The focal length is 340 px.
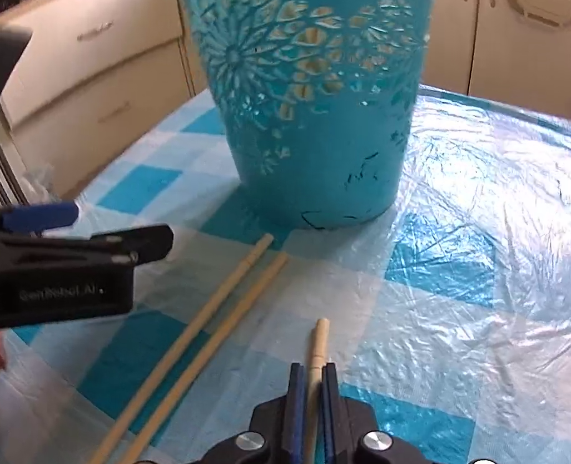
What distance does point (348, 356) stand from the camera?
5.01 inches

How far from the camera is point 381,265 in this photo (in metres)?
0.163

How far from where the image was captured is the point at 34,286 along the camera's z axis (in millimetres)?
85

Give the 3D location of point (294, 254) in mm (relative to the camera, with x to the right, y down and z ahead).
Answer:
(5, 11, 175)

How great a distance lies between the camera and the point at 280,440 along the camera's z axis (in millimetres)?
75

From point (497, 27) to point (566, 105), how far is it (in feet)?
0.920

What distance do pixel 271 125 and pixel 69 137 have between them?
1.145 meters

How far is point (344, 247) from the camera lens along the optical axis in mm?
175

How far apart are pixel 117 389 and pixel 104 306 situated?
54mm

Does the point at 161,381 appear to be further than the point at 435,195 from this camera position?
No

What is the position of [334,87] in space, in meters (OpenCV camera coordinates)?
(0.019, -0.060, 0.130)

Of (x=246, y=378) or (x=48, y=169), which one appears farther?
(x=48, y=169)

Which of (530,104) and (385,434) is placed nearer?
(385,434)

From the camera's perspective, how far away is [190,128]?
0.314 metres

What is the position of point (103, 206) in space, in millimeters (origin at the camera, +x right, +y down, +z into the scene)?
(-141, -25, 238)

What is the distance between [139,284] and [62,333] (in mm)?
54

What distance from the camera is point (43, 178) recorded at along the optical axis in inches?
30.23

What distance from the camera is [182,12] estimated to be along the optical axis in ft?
3.740

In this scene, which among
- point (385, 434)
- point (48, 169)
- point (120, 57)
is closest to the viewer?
point (385, 434)

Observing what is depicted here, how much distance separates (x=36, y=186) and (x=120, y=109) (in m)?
0.567

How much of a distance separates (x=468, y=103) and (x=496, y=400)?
1.033 feet

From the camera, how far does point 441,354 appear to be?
12.1 cm

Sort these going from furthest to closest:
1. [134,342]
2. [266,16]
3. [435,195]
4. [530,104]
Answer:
[530,104], [435,195], [134,342], [266,16]
